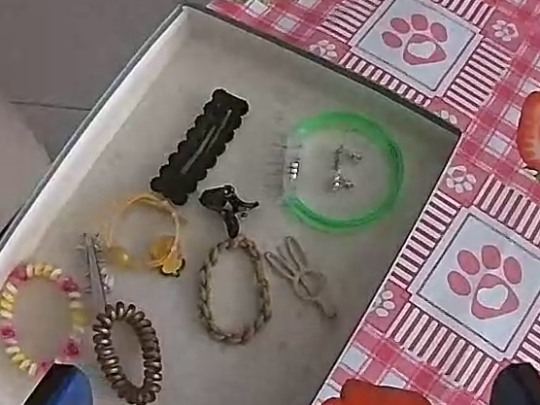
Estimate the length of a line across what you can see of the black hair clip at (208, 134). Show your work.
Real size ≈ 8.0 cm
Endpoints: (164, 197), (236, 97)
Apparent size = √((236 - 164)² + (197 - 97)²) = 123 px
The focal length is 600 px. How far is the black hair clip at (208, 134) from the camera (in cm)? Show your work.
Depth = focal length · real size / apparent size = 600 · 8.0 / 123 = 39.0 cm
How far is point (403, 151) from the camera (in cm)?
36.9
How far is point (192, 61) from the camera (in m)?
0.41
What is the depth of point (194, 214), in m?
0.37
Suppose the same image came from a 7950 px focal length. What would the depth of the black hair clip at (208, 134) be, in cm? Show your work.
Depth = focal length · real size / apparent size = 7950 · 8.0 / 123 = 517.1 cm
